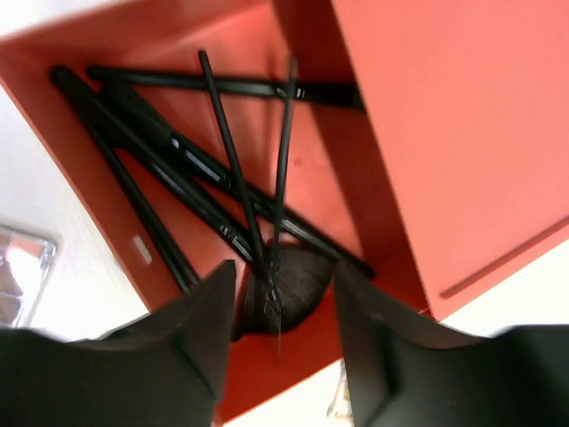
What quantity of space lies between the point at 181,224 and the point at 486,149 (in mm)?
164

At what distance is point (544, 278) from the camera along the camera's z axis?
410 millimetres

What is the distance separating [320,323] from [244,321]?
4.8cm

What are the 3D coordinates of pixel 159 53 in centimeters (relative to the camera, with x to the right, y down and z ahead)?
(-6.7, -8.4, 17.8)

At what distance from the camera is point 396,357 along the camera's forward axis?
0.206 feet

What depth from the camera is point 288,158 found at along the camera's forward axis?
0.208m

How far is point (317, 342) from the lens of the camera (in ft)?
0.652

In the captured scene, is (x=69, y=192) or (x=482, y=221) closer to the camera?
(x=482, y=221)

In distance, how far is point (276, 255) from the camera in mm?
212

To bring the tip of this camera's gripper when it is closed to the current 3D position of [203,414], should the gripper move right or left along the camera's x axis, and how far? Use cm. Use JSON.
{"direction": "left", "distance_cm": 1.9}

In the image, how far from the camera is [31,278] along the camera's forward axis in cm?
24.5

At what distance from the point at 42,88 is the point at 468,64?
18.3cm

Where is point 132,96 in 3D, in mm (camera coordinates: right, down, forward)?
(-77, -59, 170)

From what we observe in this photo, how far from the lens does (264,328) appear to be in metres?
0.219

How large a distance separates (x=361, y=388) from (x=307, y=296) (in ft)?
0.428

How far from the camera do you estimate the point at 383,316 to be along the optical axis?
0.285 ft

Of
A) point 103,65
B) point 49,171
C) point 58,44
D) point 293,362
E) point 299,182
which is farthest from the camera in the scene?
point 49,171

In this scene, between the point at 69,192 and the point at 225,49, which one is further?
the point at 69,192

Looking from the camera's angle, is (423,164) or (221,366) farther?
(423,164)

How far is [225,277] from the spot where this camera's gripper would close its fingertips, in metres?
0.033

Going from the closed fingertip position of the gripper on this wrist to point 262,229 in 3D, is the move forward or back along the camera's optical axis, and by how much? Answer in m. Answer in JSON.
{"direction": "forward", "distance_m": 0.063}

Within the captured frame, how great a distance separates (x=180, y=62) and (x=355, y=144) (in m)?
0.110

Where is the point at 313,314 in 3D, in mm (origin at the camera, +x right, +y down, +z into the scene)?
(14, 62, 225)

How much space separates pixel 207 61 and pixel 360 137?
9.9 centimetres

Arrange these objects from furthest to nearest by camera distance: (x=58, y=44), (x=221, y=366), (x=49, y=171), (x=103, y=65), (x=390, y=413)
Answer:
1. (x=49, y=171)
2. (x=103, y=65)
3. (x=58, y=44)
4. (x=221, y=366)
5. (x=390, y=413)

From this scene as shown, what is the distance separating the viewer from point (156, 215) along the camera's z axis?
189 millimetres

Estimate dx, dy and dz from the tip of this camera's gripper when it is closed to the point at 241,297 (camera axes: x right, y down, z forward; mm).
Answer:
(-28, 28, 68)
